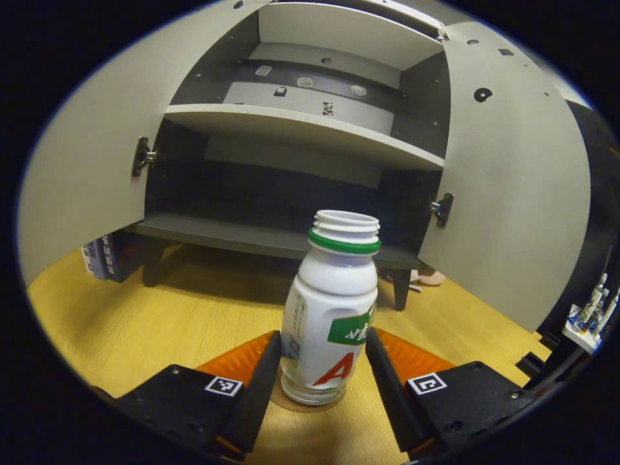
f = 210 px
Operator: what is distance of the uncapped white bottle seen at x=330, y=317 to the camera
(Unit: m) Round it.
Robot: 0.09
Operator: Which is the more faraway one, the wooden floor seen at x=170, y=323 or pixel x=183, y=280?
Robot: pixel x=183, y=280
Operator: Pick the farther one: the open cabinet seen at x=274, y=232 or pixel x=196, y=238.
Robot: open cabinet seen at x=274, y=232
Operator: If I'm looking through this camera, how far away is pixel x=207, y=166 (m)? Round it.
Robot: 0.44
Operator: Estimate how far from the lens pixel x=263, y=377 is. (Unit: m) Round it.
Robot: 0.08
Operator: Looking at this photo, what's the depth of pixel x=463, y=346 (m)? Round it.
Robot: 0.25
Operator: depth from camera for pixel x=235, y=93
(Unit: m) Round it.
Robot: 0.42
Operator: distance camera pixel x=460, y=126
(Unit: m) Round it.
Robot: 0.24
